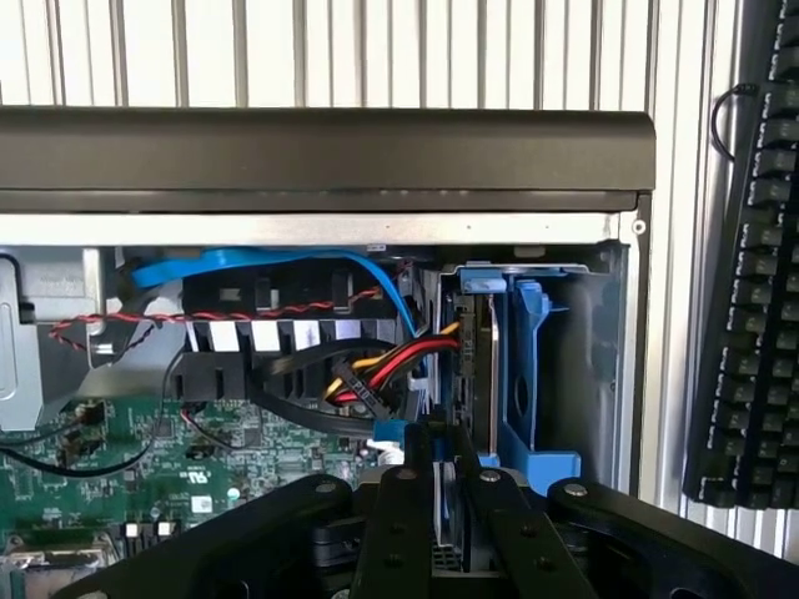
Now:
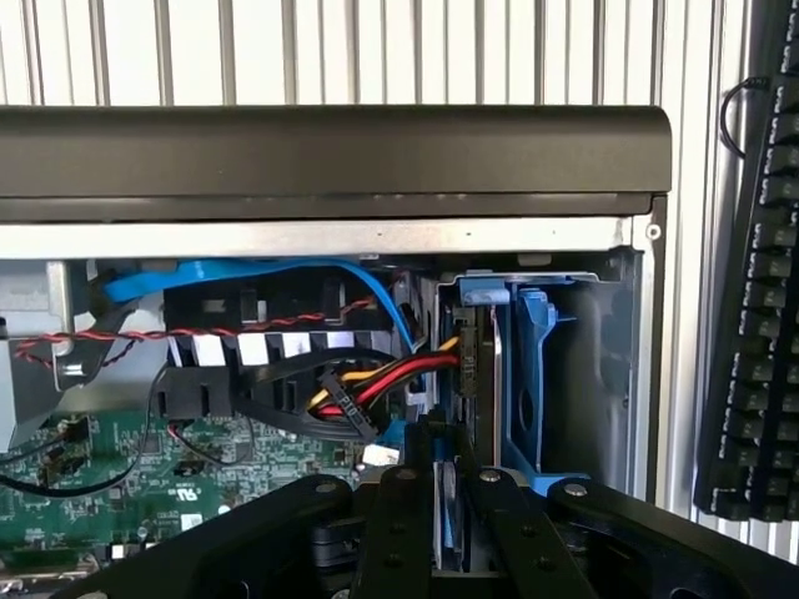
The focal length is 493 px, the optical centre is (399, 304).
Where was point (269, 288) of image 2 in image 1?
[282, 277]
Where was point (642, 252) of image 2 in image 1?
[628, 246]
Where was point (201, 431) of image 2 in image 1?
[212, 416]
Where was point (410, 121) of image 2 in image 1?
[415, 123]
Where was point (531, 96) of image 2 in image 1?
[530, 100]
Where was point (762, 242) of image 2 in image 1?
[749, 242]
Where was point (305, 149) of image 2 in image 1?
[320, 148]
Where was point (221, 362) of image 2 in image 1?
[235, 348]
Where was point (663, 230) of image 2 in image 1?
[648, 225]
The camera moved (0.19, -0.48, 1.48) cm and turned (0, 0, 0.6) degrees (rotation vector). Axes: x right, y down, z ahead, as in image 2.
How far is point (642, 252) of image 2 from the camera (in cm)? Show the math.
Match in image 1: (628, 246)
Lens distortion: small
Without the rotation = (628, 246) rotated by (0, 0, -0.6) degrees = (627, 244)
Parallax in x = 627 - 642 = -15 px
Pixels from centre = 627 - 399 = 228 px
Depth = (focal length × move right - pixels from centre × move ahead) / parallax = (493 × 0.19 - 228 × 1.48) / (-15) = (93.67 - 337.44) / (-15) = -243.77 / (-15) = 16.3 cm
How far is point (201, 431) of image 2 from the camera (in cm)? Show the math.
Match in image 1: (212, 416)
Lens distortion: small
Without the rotation = (212, 416) rotated by (0, 0, -0.6) degrees = (213, 418)
Parallax in y = 418 - 431 = -13 px
Pixels from centre = 418 - 304 = 114 px
Depth = (focal length × move down - pixels from centre × move ahead) / parallax = (493 × (-0.48) - 114 × 1.48) / (-13) = (-236.64 - 168.72) / (-13) = -405.36 / (-13) = 31.2 cm
